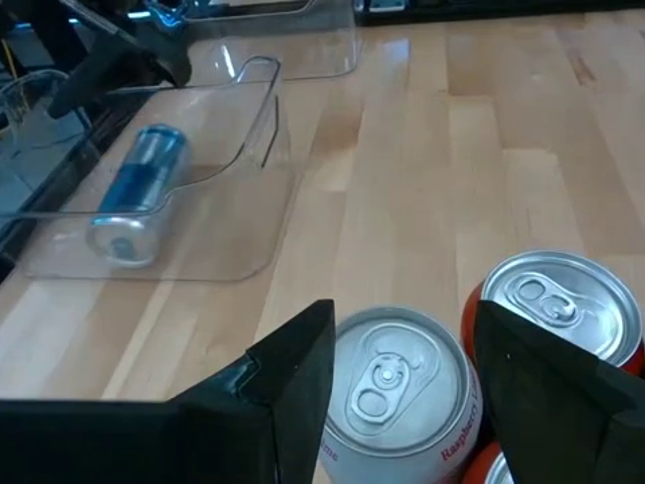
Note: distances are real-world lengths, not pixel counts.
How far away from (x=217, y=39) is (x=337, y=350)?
648 mm

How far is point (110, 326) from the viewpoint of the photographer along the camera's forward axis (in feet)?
1.12

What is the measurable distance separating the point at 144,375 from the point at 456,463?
0.24 m

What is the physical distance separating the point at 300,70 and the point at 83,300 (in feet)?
1.26

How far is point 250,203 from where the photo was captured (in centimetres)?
41.1

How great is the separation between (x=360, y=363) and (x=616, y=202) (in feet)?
1.00

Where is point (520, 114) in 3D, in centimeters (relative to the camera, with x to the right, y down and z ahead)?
(20.7, -13.3, 44.2)

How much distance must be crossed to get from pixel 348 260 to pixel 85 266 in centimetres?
23.0

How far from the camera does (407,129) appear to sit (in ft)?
1.49

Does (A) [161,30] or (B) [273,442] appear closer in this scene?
(B) [273,442]

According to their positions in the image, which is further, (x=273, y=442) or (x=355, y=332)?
(x=355, y=332)

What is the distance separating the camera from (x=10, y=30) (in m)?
0.34

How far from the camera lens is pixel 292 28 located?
645 millimetres

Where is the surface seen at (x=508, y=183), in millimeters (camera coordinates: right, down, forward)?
(165, -52, 375)

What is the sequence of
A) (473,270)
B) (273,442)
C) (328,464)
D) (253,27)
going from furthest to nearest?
1. (253,27)
2. (473,270)
3. (328,464)
4. (273,442)

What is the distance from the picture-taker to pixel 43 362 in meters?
0.33

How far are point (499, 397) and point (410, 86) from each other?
0.48 metres

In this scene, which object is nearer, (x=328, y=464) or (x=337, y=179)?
(x=328, y=464)

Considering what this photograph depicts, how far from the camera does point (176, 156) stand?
0.40m

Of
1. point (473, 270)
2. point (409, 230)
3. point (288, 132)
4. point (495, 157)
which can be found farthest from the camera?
point (288, 132)

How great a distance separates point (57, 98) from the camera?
33.3cm

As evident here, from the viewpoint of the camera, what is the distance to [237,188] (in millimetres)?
430

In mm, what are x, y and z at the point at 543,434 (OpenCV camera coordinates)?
(36, 32, 68)
